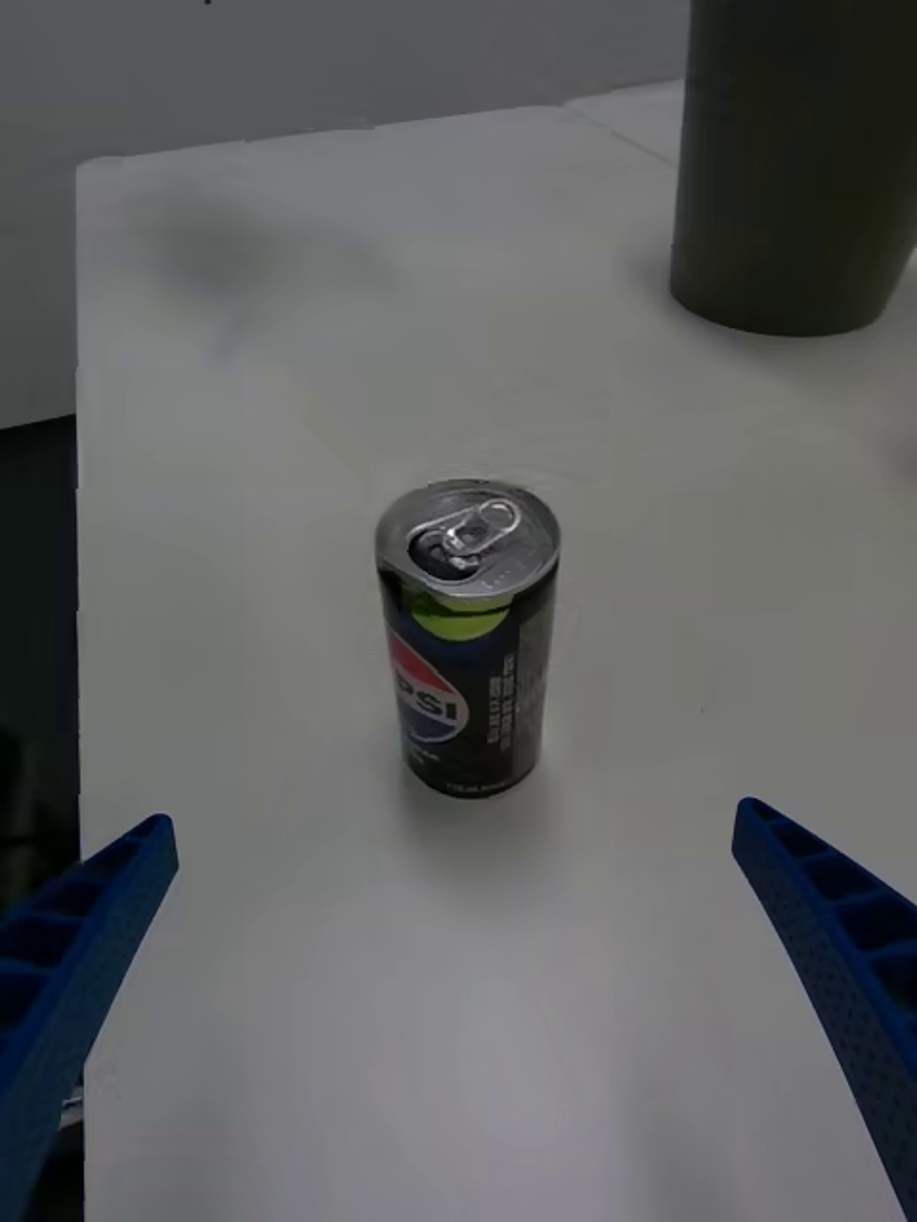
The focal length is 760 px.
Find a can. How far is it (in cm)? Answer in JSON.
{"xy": [467, 592], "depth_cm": 19.5}
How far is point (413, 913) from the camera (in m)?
0.234
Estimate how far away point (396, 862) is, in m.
0.246
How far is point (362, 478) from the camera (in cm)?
39.8
